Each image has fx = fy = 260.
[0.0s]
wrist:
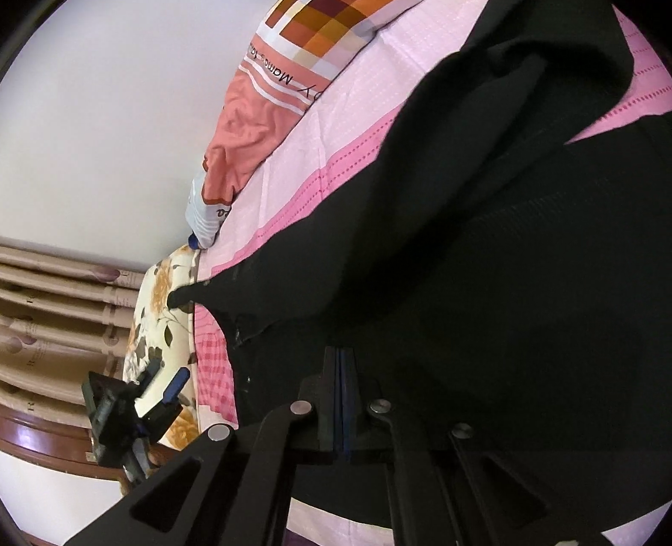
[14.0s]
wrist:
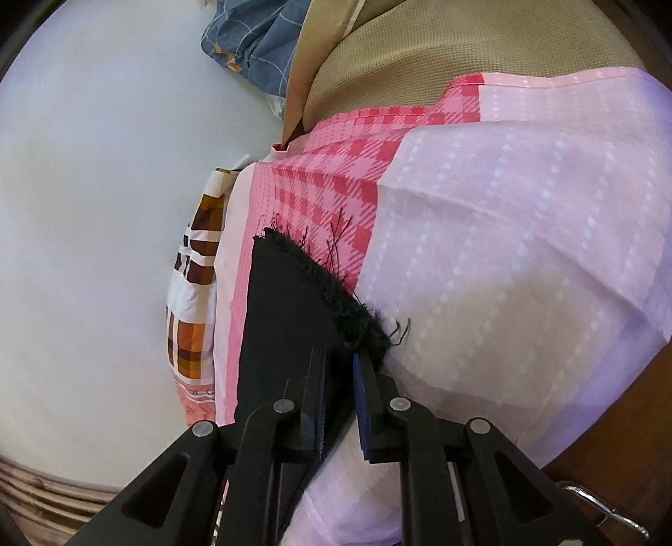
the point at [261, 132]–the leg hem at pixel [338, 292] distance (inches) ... 27
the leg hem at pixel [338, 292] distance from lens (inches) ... 6
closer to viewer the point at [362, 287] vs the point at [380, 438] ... point at [380, 438]
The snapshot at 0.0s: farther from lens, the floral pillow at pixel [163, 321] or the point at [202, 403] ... floral pillow at pixel [163, 321]
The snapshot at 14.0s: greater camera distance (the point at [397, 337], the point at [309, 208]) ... point at [309, 208]
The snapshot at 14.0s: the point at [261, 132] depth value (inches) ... 26
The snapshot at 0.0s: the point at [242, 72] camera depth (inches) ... 13
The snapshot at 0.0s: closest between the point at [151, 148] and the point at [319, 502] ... point at [319, 502]
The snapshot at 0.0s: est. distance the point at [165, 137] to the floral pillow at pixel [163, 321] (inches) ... 19
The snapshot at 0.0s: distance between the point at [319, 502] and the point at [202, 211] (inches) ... 22
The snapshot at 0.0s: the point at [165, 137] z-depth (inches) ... 19
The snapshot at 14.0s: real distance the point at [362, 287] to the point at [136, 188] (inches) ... 28
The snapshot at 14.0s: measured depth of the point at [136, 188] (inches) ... 21
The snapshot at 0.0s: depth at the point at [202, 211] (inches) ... 20
